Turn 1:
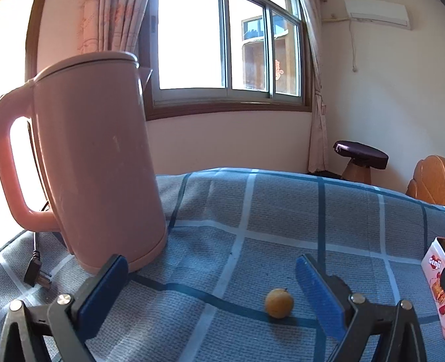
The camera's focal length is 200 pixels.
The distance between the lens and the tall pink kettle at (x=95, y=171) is 0.156 m.
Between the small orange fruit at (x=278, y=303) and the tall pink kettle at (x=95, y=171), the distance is 0.198 m.
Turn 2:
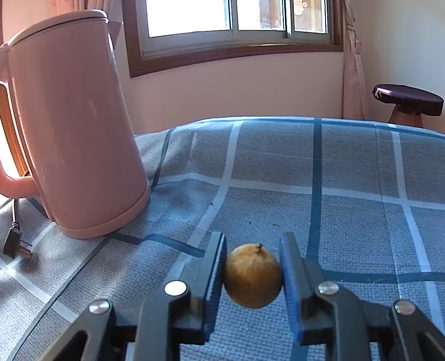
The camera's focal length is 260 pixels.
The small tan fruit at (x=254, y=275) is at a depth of 0.097 m.
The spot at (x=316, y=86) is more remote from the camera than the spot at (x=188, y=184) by 1.482 m.
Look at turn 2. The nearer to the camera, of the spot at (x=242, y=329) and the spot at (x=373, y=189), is the spot at (x=242, y=329).
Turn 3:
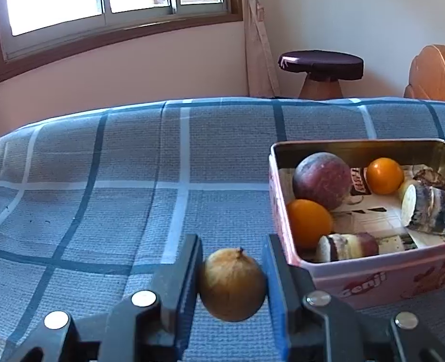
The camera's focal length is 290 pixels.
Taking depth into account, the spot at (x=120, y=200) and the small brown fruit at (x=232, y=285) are 0.210 m apart.
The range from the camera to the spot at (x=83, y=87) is 1.149 m.
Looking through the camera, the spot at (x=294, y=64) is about 1.766 m away.
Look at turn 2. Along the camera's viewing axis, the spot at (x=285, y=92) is 1.580 m out.
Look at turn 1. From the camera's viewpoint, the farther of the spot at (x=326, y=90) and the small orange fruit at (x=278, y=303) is the spot at (x=326, y=90).
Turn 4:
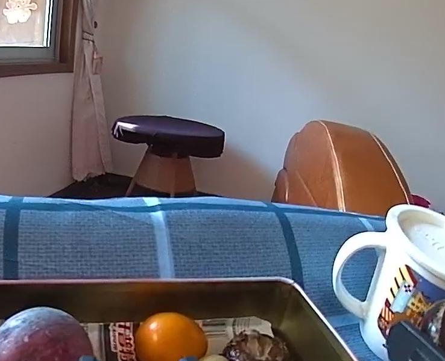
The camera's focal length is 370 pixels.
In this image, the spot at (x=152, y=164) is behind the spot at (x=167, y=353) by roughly 1.771 m.
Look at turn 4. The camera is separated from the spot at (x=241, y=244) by 0.274 m.
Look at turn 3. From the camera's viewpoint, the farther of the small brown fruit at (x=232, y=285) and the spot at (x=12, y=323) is the spot at (x=12, y=323).
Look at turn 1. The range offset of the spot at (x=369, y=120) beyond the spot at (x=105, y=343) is 1.688 m.
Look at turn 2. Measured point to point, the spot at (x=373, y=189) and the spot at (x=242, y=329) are 0.205 m apart.
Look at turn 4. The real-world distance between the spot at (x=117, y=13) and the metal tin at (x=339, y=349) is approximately 2.500 m.
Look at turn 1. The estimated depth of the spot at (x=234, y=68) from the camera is 1.308 m.
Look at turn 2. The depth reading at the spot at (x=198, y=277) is 0.087 m.
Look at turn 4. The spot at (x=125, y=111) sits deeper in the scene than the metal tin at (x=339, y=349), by 2.231 m.
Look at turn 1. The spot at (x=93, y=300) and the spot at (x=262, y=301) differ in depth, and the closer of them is the spot at (x=93, y=300).
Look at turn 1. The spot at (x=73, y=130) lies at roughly 0.135 m from the camera.
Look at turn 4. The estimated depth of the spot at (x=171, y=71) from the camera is 2.328 m.
